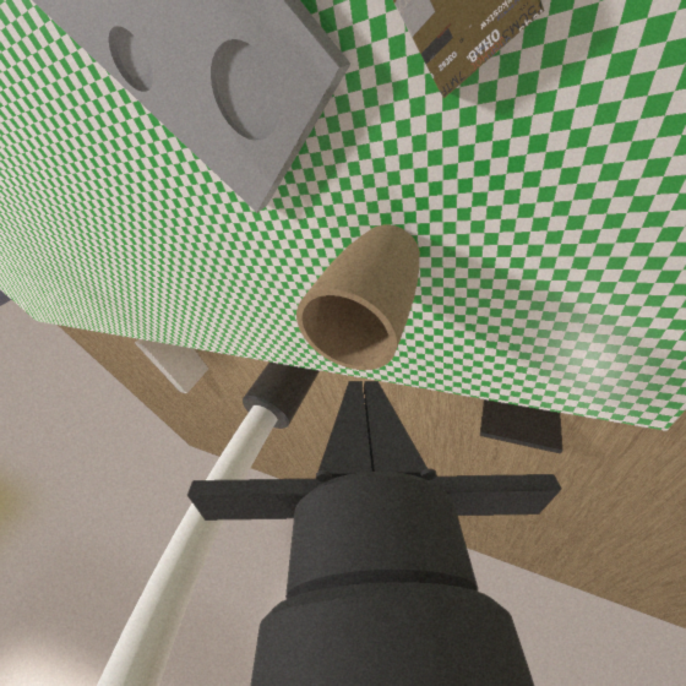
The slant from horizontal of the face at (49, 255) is 0°.
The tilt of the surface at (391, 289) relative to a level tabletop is 89°.
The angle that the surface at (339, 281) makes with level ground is 90°.
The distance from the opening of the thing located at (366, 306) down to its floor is 8.8 centimetres.
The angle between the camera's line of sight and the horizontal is 38°.
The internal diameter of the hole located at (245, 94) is 4.7 centimetres.
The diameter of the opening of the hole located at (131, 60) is 3.1 centimetres.
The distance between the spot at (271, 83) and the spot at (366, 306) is 14.4 centimetres.
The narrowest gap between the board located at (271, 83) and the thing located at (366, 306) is 6.7 centimetres.
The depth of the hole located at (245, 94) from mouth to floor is 0.5 centimetres.
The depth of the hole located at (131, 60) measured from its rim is 0.6 centimetres.
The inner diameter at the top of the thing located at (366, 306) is 5.6 centimetres.
